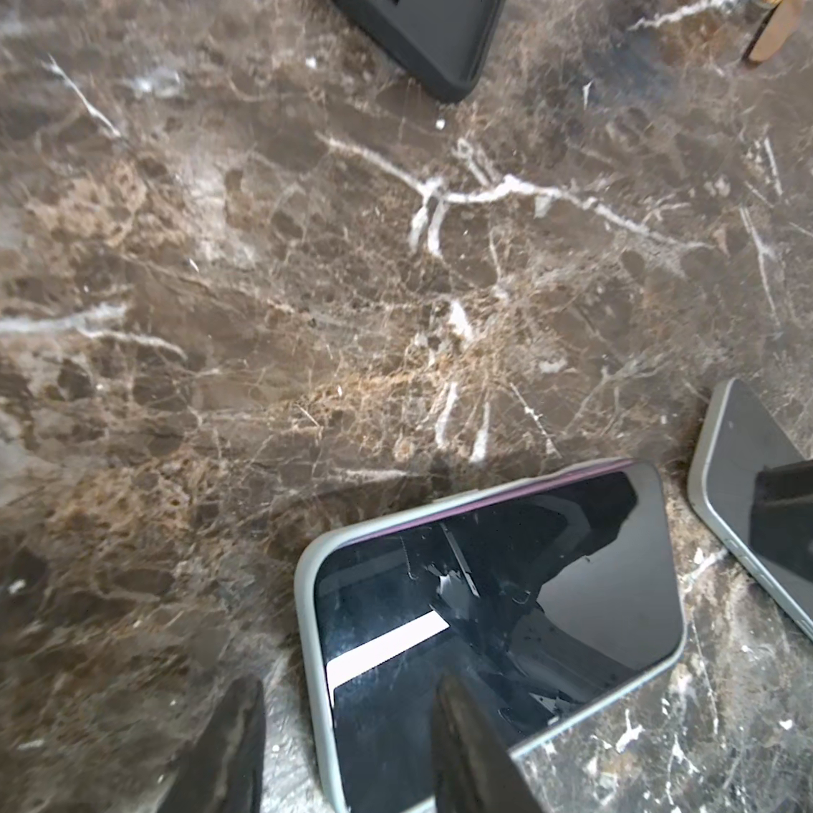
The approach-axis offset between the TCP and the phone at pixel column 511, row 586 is 5.3 cm.
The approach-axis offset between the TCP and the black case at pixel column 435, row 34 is 17.6 cm.
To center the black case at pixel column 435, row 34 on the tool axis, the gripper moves 3.9 cm to the right and 13.4 cm up.
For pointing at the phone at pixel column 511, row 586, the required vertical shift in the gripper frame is down.
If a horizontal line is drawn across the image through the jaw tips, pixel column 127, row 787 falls below it.
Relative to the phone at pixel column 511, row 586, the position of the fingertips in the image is lower.
